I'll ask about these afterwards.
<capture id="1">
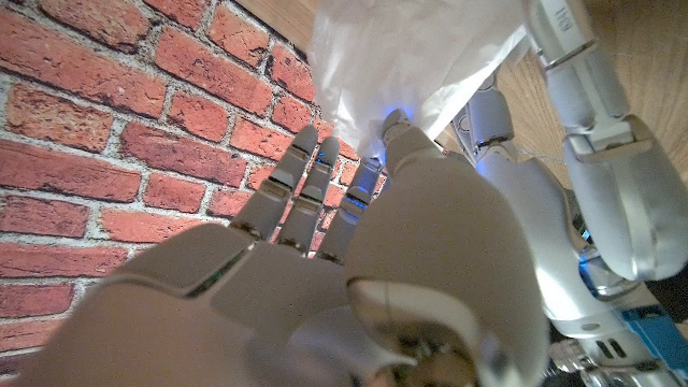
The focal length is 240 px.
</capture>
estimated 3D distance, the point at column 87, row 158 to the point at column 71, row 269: 179 mm
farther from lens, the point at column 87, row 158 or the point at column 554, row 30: the point at column 87, row 158
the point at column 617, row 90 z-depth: 93 mm
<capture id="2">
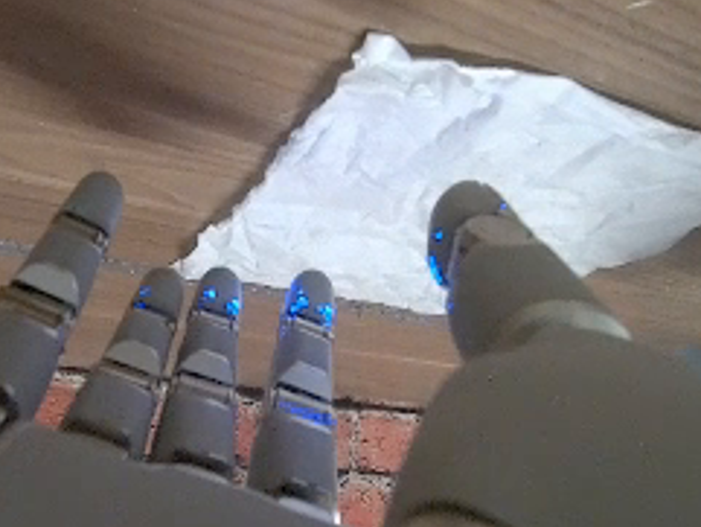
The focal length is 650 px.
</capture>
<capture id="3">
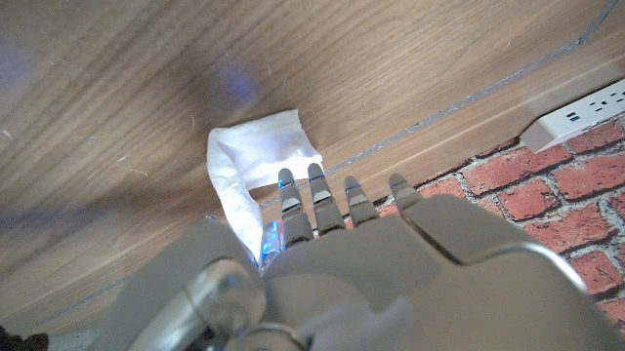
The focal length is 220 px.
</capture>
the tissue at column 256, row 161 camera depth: 178 mm
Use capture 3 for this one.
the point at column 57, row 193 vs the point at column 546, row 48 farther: the point at column 546, row 48
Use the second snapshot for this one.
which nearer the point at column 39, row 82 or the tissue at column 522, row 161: the point at column 39, row 82
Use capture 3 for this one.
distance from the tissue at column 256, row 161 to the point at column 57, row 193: 165 mm
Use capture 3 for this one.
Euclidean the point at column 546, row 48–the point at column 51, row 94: 412 mm
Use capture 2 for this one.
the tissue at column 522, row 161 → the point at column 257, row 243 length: 119 mm
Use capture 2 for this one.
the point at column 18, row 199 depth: 258 mm
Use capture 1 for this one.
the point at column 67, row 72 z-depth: 304 mm
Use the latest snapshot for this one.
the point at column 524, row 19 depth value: 183 mm
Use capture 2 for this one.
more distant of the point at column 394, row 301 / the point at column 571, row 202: the point at column 394, row 301
